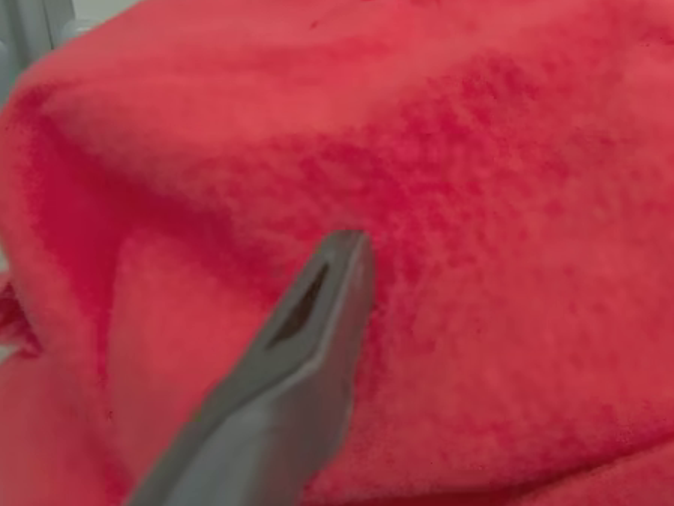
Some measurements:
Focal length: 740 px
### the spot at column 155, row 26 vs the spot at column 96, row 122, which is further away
The spot at column 155, row 26 is further.

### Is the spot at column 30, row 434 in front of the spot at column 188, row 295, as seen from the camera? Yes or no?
No.

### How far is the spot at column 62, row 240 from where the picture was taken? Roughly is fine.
0.13 metres, roughly.

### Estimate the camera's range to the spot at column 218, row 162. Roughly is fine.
I'd estimate 0.11 metres.

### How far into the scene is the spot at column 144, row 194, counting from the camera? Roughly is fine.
It's 0.12 metres away.

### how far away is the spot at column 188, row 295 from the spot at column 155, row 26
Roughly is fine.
The distance is about 0.07 metres.

